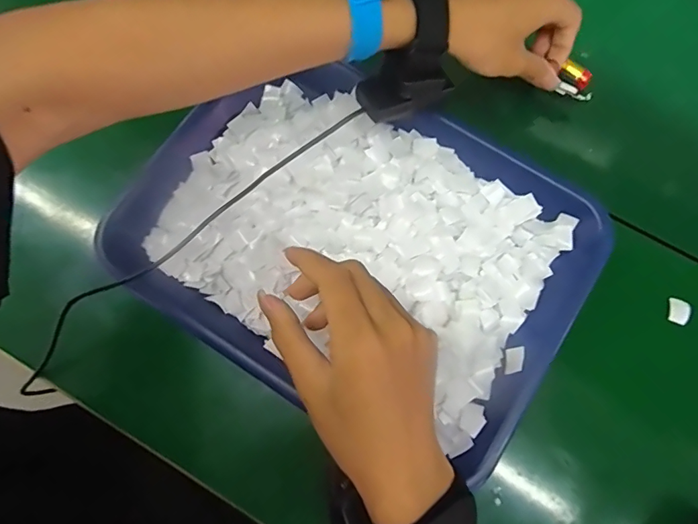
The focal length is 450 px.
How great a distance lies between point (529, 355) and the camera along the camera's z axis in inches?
12.57

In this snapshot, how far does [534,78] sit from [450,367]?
23.6 cm

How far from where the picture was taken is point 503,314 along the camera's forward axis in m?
0.346

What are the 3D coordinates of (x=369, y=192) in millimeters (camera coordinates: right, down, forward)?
(18, -57, 376)

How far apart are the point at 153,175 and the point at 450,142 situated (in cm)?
24.1

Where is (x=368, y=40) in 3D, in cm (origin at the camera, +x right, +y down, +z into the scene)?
(1.3, -13.9, 28.5)

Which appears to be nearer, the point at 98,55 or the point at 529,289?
the point at 98,55

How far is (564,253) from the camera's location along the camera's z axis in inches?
13.75

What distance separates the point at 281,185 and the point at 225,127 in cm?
7.1

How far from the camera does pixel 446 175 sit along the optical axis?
37.4 cm

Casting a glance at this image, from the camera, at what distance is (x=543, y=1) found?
0.301m

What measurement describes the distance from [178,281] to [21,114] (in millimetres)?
157

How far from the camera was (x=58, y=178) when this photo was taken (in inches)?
16.17

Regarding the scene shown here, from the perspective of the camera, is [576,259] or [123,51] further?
[576,259]

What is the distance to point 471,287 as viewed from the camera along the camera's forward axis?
1.125 feet

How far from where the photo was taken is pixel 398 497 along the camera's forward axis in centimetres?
23.5

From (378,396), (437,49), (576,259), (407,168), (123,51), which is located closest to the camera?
(378,396)

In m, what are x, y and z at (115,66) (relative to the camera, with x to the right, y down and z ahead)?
(-0.120, -0.101, 0.248)

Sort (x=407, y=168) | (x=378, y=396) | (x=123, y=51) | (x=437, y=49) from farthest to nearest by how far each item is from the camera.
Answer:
(x=407, y=168), (x=437, y=49), (x=123, y=51), (x=378, y=396)

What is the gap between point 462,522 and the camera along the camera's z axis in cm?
24.1

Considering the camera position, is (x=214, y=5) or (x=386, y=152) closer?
(x=214, y=5)

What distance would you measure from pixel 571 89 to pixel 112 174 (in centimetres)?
41.3

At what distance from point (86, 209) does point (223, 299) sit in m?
0.179
